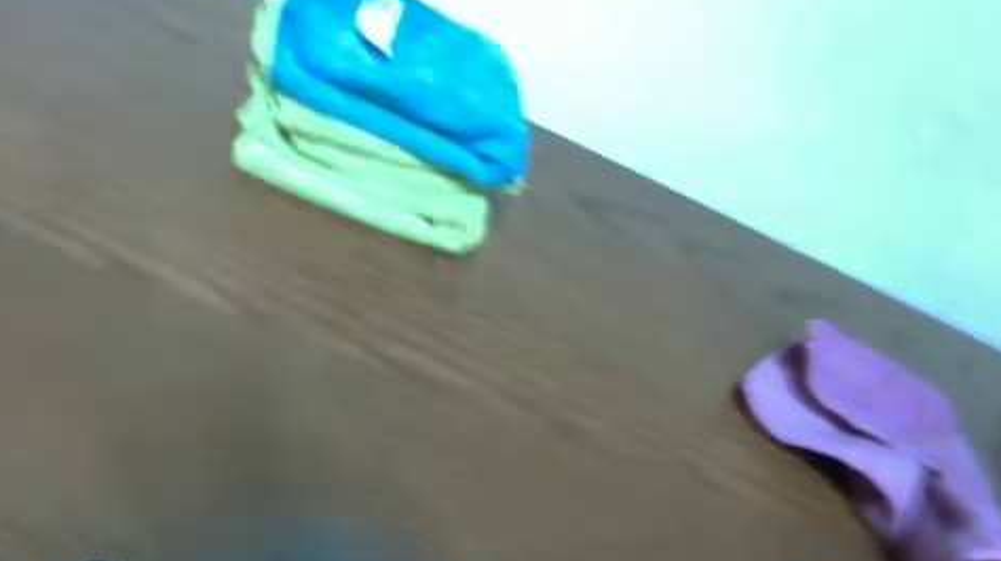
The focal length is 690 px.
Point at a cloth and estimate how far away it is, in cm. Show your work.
Location: (425, 93)
Endpoints: (282, 14), (529, 128)
Apparent size = √((529 - 282)² + (128 - 14)²) = 272 px
Real size ≈ 14.8 cm
Depth = focal length × real size / apparent size = 690 × 14.8 / 272 = 37.5 cm
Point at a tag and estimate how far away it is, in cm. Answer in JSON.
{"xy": [379, 17], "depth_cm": 36.0}
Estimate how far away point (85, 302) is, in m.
0.279
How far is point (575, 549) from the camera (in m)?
0.302
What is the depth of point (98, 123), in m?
0.355
